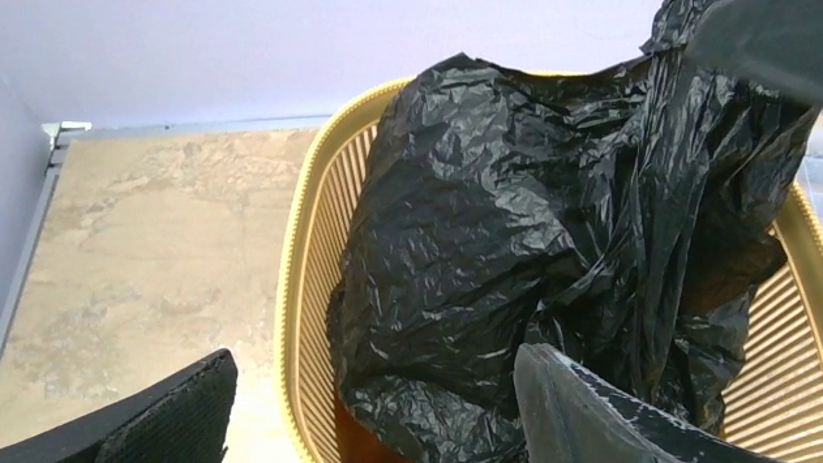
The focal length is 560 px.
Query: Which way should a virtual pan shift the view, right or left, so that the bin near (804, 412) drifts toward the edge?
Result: Left
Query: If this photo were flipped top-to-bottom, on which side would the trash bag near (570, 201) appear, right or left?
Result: Right
